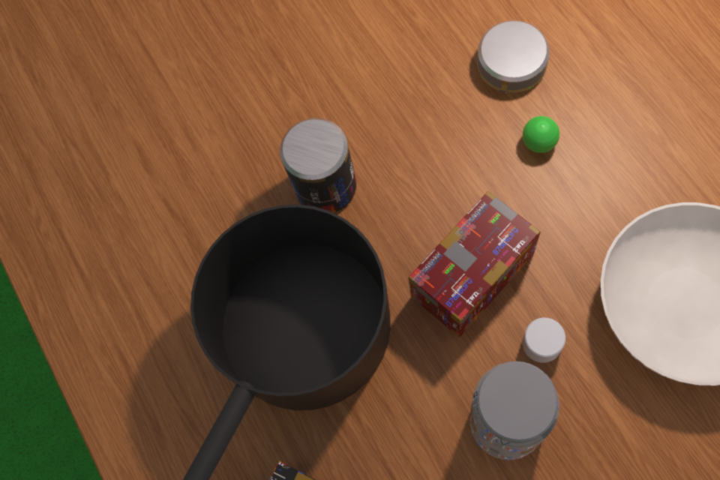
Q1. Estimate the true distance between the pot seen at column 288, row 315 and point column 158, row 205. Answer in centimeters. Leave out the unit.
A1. 21.7

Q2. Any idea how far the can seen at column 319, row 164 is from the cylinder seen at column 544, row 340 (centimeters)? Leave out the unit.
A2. 30.3

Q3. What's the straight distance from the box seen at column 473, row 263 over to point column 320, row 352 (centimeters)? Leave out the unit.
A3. 20.0

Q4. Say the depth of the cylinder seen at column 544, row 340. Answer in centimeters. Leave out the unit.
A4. 91.1

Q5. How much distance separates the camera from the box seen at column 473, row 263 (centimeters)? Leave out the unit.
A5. 90.1

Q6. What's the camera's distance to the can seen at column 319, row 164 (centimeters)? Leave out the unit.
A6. 91.9

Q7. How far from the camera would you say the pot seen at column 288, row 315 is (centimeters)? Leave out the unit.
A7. 97.6

